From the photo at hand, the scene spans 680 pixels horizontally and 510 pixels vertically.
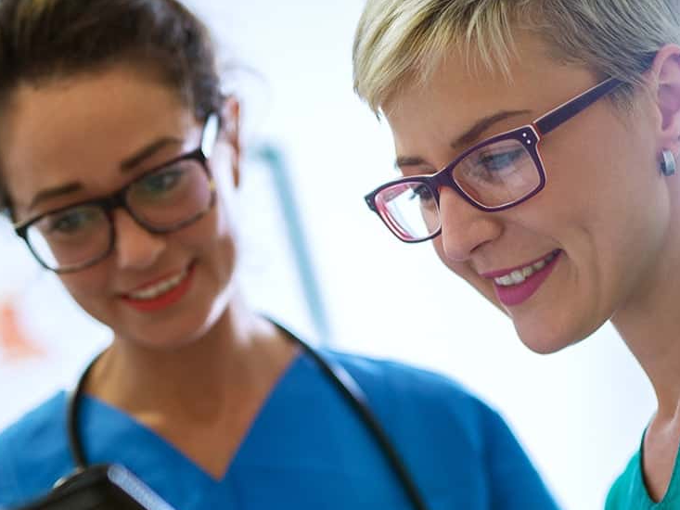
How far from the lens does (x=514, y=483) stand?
1261 mm

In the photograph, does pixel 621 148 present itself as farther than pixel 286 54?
No

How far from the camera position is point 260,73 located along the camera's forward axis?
1.50 meters

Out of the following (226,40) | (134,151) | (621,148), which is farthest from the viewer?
(226,40)

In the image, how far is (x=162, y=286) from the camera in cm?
123

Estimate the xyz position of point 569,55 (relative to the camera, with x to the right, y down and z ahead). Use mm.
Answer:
(149, -130, 768)

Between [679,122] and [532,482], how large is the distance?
591 mm

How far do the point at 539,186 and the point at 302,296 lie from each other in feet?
6.23

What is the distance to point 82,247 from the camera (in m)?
1.22

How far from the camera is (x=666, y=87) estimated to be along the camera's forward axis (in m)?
0.78

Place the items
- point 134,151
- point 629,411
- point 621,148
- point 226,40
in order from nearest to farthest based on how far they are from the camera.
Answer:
point 621,148 < point 134,151 < point 226,40 < point 629,411

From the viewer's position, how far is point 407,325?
2.44 m

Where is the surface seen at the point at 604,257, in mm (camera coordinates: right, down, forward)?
(173, 1, 767)

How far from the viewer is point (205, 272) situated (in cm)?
125

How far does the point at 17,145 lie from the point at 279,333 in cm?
37

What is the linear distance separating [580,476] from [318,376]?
36.8 inches

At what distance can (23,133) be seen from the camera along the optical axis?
122 centimetres

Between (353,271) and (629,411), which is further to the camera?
(353,271)

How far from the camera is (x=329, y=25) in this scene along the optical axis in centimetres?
230

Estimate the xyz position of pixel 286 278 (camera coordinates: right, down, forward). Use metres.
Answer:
(-0.12, 0.05, 2.64)

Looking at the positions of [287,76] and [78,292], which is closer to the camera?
[78,292]

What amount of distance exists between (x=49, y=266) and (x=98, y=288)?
55 millimetres

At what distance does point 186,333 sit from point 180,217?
12 cm
